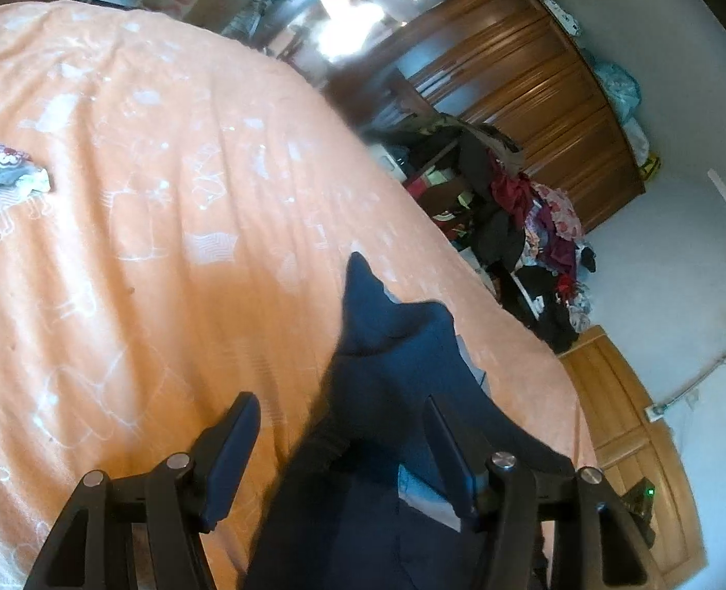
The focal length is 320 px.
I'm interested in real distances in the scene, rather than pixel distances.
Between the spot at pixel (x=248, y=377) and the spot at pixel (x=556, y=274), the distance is 206 cm.
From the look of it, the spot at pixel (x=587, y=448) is 89 cm from the camera.
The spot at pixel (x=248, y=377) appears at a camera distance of 15 cm.
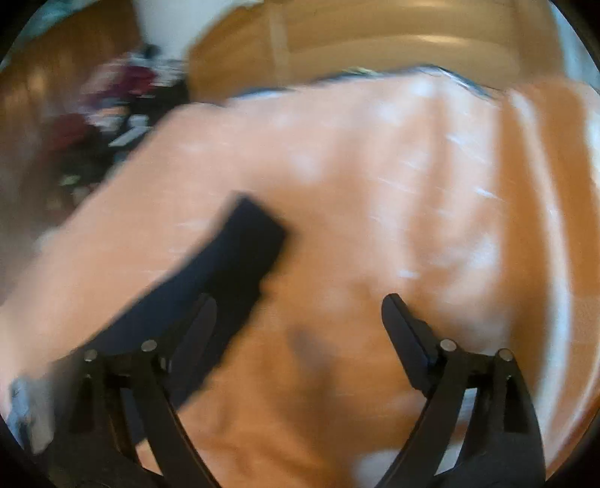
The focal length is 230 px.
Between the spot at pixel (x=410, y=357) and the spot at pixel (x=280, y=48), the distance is 87 cm.
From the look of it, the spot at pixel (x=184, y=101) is 104 cm from the camera.
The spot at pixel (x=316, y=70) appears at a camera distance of 56 cm.
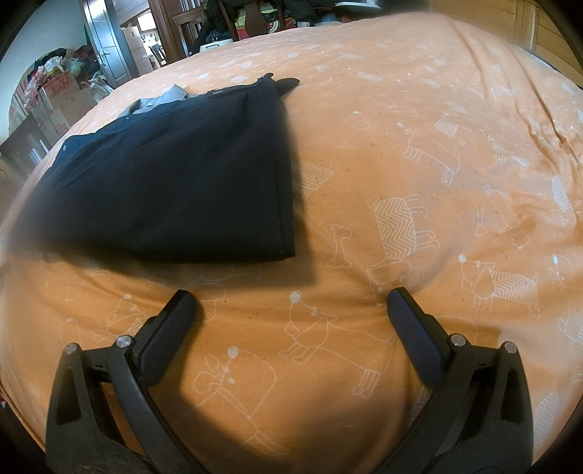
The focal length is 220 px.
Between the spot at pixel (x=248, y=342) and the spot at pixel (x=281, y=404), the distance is 3 cm.
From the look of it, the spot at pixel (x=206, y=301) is 11 cm from the camera.
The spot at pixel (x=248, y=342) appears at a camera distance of 10 cm.
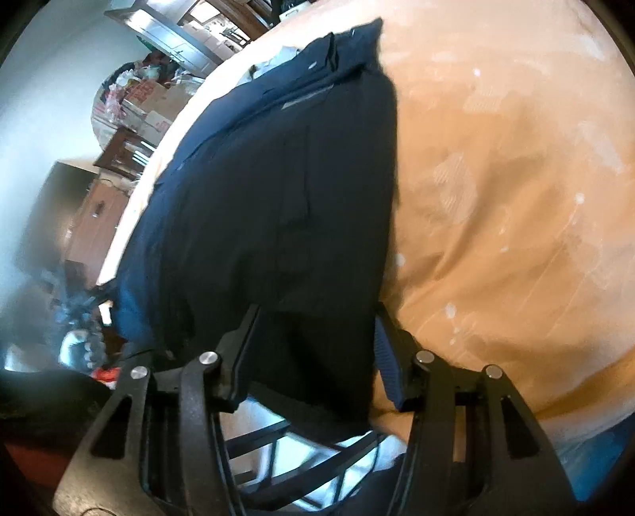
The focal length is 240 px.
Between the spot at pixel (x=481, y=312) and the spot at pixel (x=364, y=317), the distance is 6 cm.
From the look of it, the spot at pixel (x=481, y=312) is 9 cm from the camera.
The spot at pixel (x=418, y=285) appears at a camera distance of 11 cm.
